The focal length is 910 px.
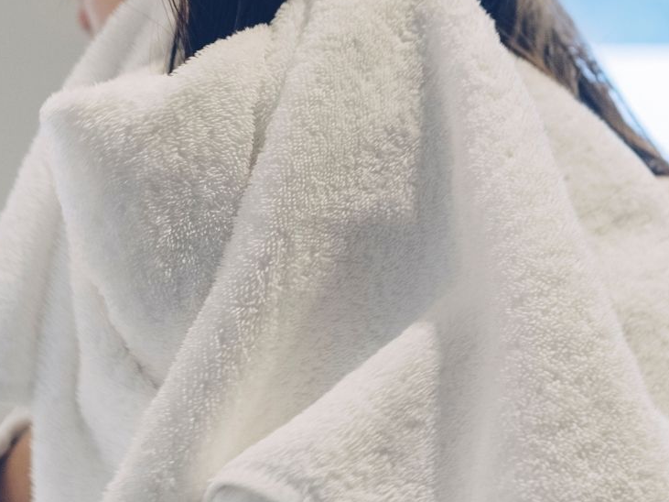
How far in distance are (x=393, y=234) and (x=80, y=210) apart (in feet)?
0.32

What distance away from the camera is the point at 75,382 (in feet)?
1.08

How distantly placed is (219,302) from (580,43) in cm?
31

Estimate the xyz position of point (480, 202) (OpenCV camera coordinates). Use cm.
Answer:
(4, -1, 27)

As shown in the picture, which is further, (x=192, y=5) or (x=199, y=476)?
(x=192, y=5)

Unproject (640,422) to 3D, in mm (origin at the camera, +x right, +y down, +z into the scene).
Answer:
(86, 48, 247)

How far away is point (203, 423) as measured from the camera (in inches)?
10.8

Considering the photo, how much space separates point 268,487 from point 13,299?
4.8 inches

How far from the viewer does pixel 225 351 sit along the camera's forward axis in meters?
0.27

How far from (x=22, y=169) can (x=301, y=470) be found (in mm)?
169

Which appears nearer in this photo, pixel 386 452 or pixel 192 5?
pixel 386 452

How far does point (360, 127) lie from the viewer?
0.97 ft

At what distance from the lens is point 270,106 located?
0.30 m

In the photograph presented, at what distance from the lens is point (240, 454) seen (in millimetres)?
277

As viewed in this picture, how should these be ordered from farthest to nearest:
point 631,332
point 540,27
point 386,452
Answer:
1. point 540,27
2. point 631,332
3. point 386,452

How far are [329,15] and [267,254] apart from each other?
9 cm

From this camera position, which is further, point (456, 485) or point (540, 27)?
point (540, 27)

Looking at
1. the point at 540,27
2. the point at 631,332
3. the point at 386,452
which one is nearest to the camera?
the point at 386,452

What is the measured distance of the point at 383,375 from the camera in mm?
270

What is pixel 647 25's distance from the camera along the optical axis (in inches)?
45.1

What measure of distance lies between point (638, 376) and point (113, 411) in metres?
0.17

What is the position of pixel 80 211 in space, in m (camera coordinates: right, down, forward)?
(-0.08, -0.01, 0.29)

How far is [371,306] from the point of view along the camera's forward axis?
30 cm
